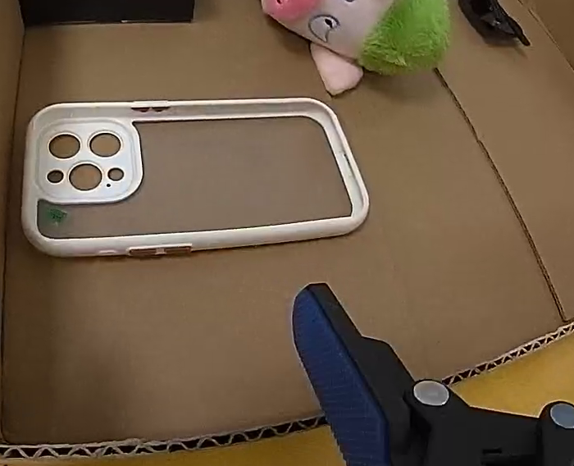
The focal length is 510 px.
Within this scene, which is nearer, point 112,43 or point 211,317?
point 211,317

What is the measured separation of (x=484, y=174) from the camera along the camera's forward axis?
0.904 feet

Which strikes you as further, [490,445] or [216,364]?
[216,364]

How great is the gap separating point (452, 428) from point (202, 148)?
0.18 m

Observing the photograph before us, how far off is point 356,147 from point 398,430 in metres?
0.20

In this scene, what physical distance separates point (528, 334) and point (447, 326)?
51mm

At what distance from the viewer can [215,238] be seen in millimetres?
209

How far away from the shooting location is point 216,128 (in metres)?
0.24

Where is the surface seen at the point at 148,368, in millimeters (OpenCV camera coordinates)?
(-49, 52, 179)

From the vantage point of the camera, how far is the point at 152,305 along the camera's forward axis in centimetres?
19.1

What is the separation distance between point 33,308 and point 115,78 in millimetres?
130

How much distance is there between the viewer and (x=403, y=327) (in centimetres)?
21.6

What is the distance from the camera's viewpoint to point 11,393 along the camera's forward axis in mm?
158

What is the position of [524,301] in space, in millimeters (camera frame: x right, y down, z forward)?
(125, 38, 241)

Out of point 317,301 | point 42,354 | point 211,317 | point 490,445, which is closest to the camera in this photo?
point 490,445

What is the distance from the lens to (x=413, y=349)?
213mm

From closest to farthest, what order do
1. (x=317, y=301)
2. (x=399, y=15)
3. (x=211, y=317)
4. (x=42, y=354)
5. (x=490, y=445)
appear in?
1. (x=490, y=445)
2. (x=317, y=301)
3. (x=42, y=354)
4. (x=211, y=317)
5. (x=399, y=15)

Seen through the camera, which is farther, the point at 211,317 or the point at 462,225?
the point at 462,225

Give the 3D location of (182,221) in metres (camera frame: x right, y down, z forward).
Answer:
(-0.044, -0.005, 0.211)

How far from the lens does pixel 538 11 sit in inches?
15.59

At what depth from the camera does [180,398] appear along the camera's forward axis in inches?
6.98

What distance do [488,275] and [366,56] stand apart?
13.1 cm

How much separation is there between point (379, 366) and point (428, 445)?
0.068 ft
